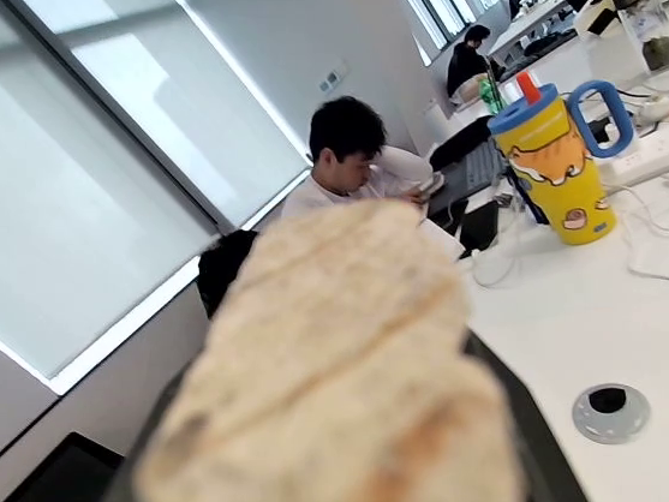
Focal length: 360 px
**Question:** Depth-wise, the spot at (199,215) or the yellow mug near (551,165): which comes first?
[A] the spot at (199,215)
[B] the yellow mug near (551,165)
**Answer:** B

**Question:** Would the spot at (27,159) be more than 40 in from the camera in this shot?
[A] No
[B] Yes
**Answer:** B

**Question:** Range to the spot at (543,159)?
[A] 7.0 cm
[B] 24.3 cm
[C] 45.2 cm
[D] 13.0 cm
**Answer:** C

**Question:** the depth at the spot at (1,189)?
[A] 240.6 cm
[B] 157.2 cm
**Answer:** B

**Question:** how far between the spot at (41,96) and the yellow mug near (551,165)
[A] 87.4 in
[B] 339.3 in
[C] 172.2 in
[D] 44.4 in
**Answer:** A

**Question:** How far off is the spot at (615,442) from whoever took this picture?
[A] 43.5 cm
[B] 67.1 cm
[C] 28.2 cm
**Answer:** C

